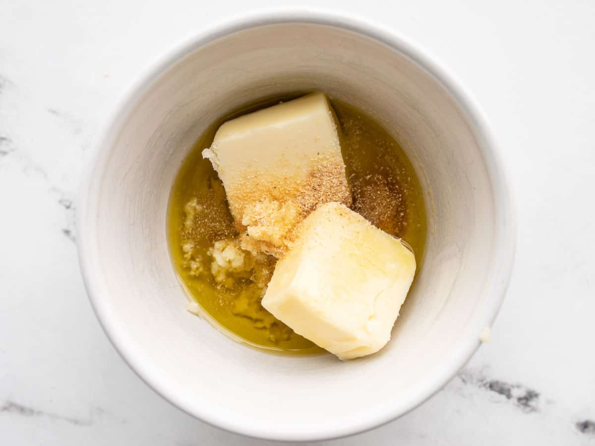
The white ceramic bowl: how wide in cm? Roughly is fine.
about 11cm
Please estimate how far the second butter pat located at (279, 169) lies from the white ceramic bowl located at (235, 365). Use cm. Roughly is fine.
about 6cm
